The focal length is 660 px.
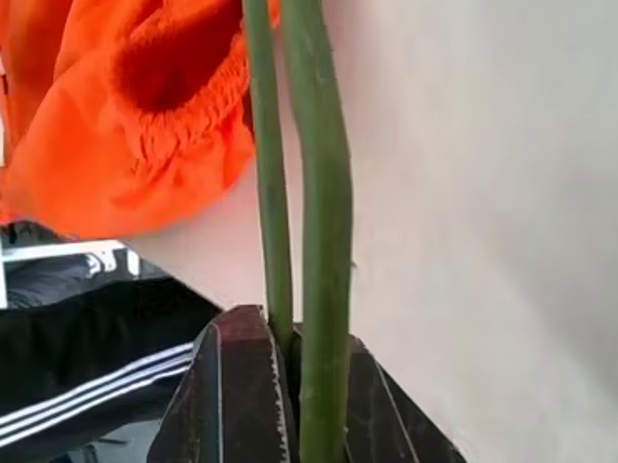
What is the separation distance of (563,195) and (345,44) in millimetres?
69

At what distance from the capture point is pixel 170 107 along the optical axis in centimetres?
19.5

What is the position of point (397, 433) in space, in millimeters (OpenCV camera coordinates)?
(9, 20, 66)

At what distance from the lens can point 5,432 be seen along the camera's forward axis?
2.398ft

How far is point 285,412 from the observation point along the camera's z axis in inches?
2.57

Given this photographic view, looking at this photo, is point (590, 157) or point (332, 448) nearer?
point (332, 448)

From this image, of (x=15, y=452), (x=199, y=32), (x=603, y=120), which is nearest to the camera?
(x=603, y=120)

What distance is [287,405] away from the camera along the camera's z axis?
0.217 ft

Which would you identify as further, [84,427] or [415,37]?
[84,427]

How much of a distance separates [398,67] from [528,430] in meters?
0.08

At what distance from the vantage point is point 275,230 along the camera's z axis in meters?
0.09

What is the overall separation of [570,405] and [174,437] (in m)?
0.09

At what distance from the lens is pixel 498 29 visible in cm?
13.4

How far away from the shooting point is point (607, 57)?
0.383 ft

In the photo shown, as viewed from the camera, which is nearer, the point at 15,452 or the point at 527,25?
the point at 527,25

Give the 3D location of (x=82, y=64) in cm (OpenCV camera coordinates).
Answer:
(-7.2, -5.3, 20.7)

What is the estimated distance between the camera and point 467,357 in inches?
5.69

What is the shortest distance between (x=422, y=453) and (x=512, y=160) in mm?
82

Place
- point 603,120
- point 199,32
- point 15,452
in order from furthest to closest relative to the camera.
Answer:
1. point 15,452
2. point 199,32
3. point 603,120

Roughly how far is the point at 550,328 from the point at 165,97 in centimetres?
12.5

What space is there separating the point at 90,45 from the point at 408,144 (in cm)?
11.6

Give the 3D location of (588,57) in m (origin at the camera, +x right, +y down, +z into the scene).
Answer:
(0.047, -0.029, 0.119)

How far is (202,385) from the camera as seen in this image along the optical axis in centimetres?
6.9
